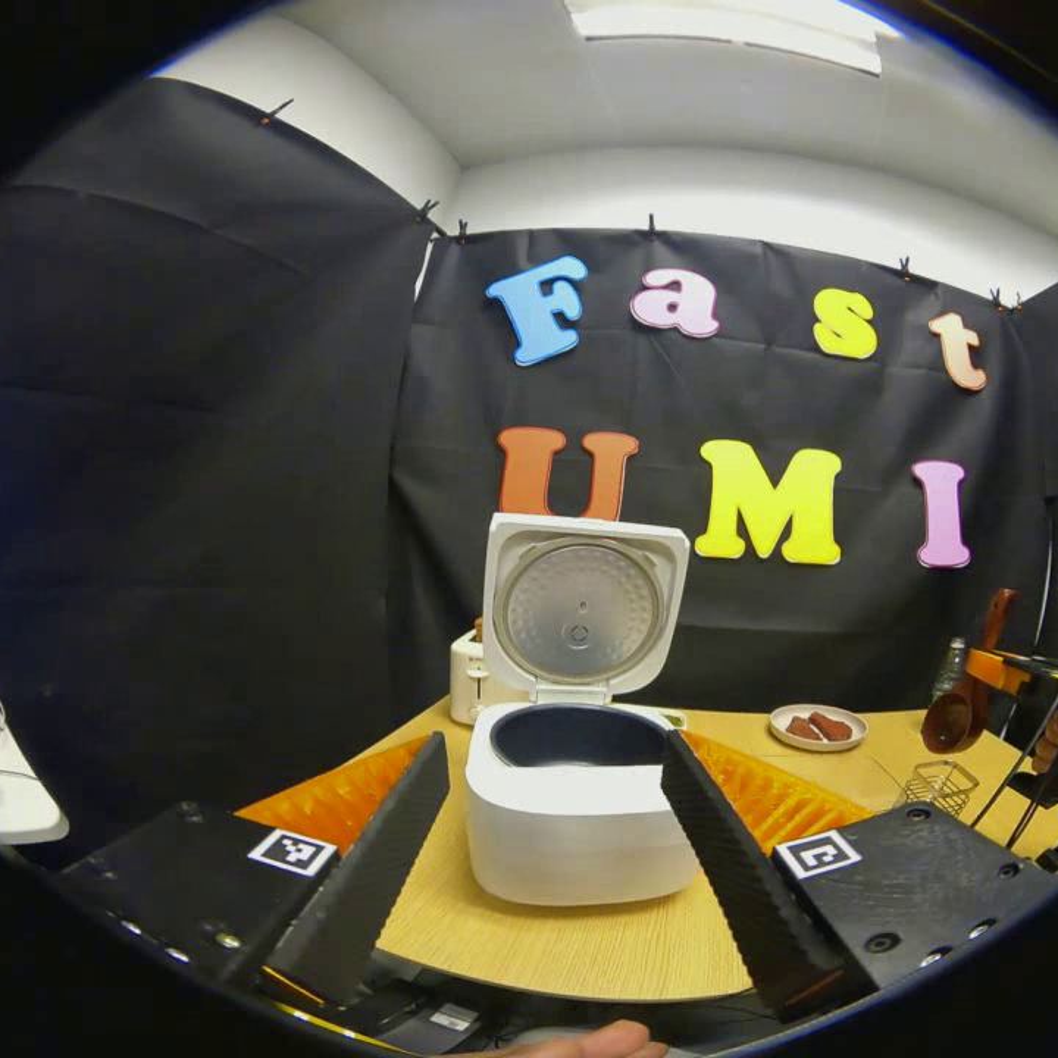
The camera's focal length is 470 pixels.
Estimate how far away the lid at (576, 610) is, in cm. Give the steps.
Physical size ≈ 21.8 cm
Edge pixels: (484, 604), (676, 617)
Size in pixels = √((676 − 484)² + (617 − 604)²) = 192 px
Distance from the camera = focal length × physical size ÷ size in pixels = 470 × 21.8 ÷ 192 = 53.4 cm
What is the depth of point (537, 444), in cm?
105.2
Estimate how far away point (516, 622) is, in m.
0.513
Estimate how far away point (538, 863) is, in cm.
25.8
